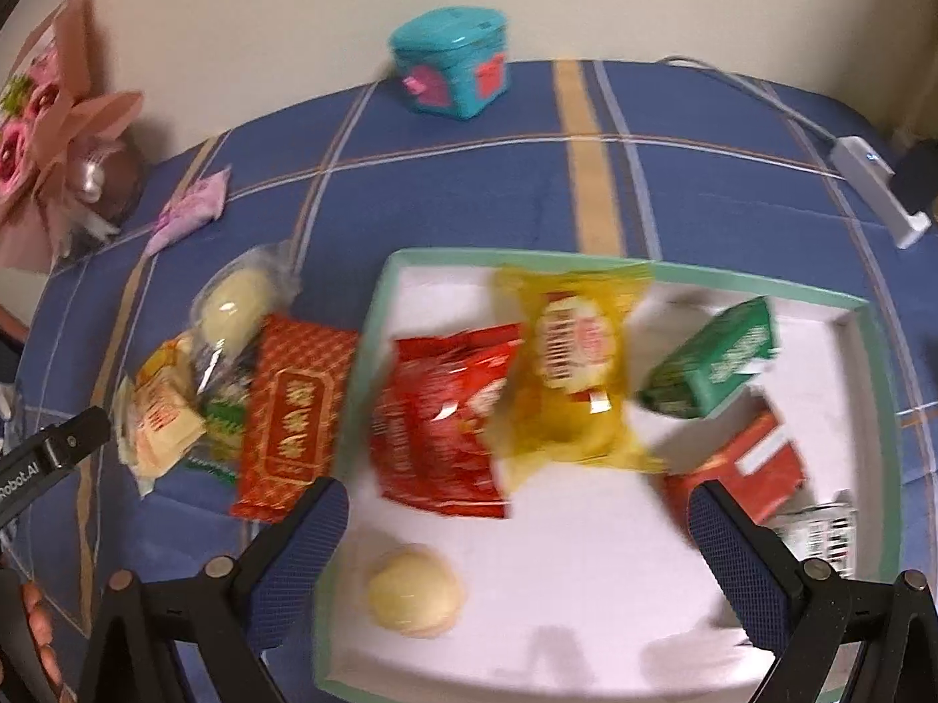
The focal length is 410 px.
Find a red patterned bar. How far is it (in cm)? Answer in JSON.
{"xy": [294, 418], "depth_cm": 19.5}
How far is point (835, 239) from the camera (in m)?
0.237
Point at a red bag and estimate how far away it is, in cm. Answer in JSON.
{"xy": [441, 425], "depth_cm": 15.6}
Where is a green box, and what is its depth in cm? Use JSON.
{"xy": [714, 365], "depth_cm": 15.8}
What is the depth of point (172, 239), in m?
0.277
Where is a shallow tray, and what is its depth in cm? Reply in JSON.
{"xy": [374, 318], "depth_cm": 20.2}
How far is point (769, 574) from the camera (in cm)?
6.2
